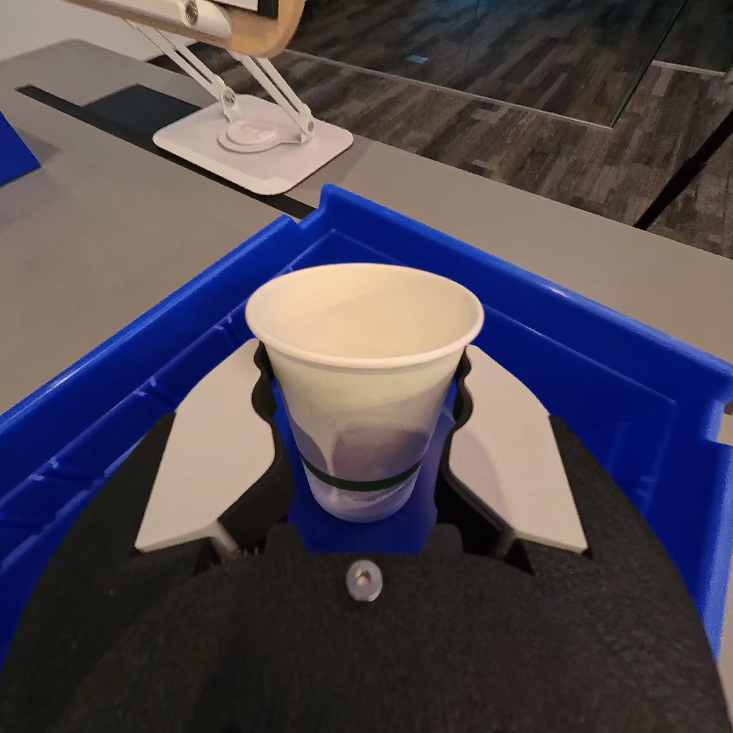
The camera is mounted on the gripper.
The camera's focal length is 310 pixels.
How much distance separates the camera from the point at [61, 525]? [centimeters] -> That's 14.2 cm.
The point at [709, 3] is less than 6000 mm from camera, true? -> Yes
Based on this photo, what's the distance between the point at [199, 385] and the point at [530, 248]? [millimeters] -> About 319 mm apart.
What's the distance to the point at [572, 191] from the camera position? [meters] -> The camera is 1.562 m from the point at [572, 191].
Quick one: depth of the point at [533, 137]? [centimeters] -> 184.0 cm from the camera.
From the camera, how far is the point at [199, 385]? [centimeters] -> 9.6 cm from the camera.
